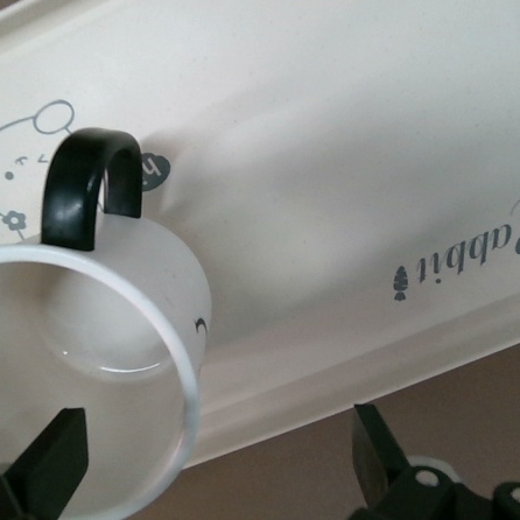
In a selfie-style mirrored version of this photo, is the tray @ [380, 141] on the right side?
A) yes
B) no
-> B)
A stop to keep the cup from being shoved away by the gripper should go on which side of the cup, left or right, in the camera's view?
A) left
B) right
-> A)
